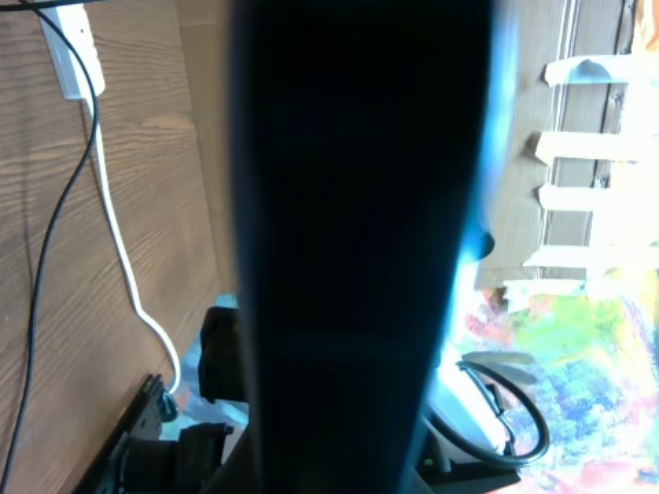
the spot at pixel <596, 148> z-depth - 95.1 cm
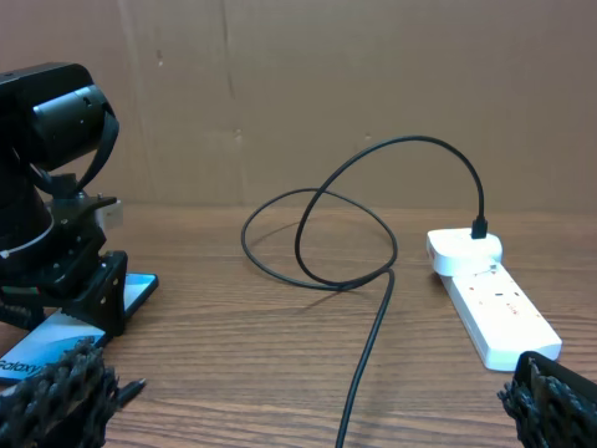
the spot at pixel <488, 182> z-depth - 58.0 cm
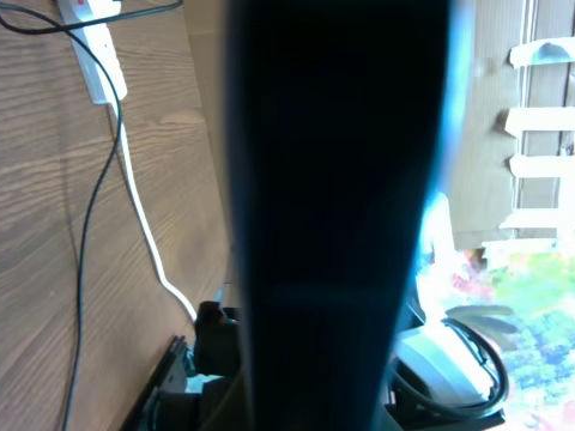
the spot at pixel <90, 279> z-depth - 49.2 cm
